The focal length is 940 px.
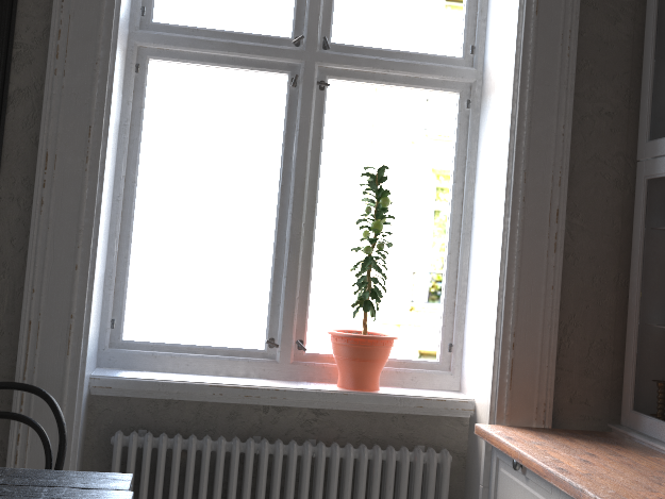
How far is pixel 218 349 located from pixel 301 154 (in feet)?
2.56

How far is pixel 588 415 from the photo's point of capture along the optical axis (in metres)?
3.28

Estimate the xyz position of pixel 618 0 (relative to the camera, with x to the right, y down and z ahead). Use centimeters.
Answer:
(101, -88, 330)

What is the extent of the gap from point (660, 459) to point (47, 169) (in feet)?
6.78

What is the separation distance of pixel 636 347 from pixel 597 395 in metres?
0.23

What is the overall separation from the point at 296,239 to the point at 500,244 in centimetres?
76

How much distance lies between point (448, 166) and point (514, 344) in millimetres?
4204

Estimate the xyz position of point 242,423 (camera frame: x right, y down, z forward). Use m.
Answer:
(-0.32, 0.61, 3.32)

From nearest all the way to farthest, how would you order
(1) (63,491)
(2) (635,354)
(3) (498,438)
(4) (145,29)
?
(1) (63,491) → (3) (498,438) → (2) (635,354) → (4) (145,29)

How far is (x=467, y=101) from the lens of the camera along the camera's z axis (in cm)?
361

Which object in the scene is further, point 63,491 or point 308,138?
point 308,138

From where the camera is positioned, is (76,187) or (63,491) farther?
(76,187)

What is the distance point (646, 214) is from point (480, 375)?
0.79 m

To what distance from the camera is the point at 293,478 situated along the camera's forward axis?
3.24 meters

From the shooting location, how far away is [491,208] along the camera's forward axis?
3.38 m

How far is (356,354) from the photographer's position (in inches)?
131

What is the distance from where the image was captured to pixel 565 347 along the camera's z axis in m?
3.27

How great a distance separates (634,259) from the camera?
321cm

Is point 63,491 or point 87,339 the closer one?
point 63,491

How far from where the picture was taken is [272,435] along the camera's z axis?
333 centimetres

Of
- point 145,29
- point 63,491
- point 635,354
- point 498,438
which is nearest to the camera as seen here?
point 63,491

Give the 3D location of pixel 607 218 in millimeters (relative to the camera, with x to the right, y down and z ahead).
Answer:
(958, -108, 3292)

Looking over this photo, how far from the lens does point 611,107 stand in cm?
329
